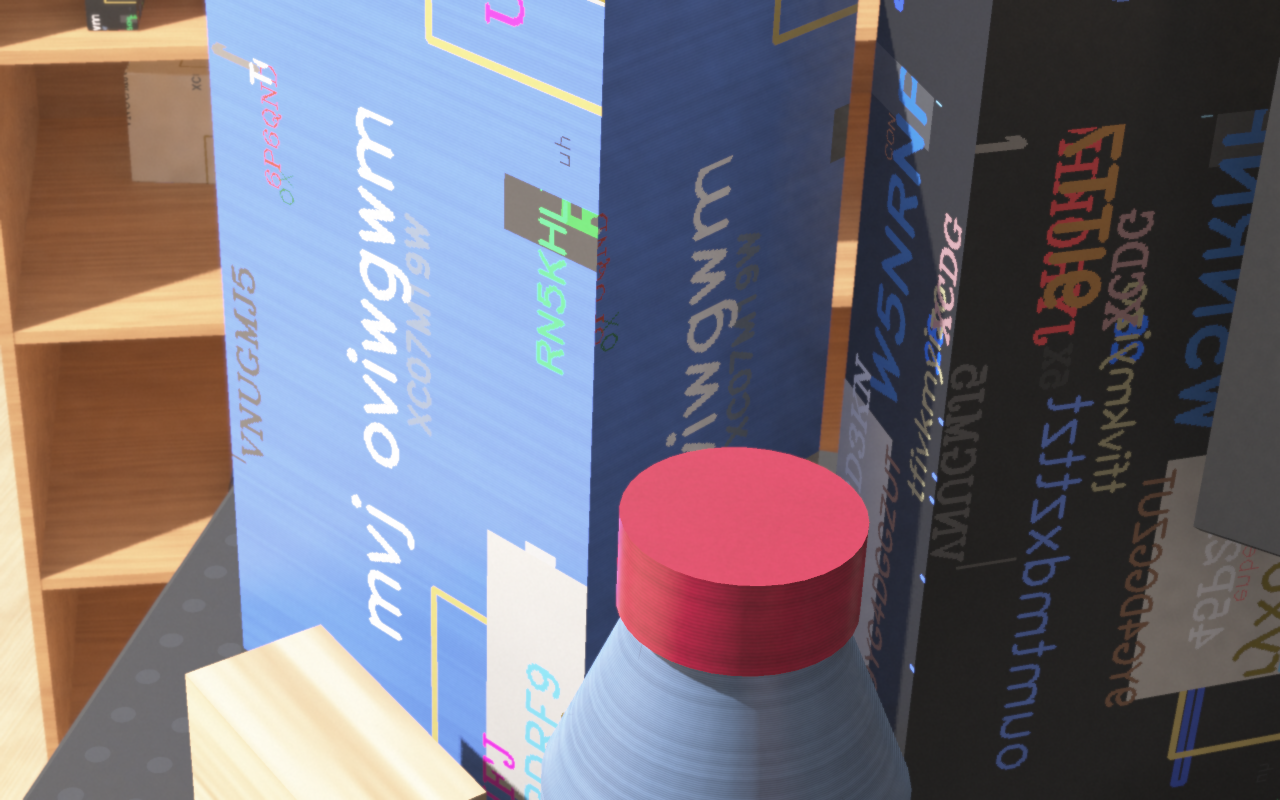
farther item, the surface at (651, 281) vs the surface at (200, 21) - The surface at (200, 21)
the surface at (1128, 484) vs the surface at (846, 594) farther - The surface at (1128, 484)
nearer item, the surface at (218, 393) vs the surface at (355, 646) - The surface at (355, 646)
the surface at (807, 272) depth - 0.411 m
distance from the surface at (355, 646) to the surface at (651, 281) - 0.113 m
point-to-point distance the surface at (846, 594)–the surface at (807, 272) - 0.133 m
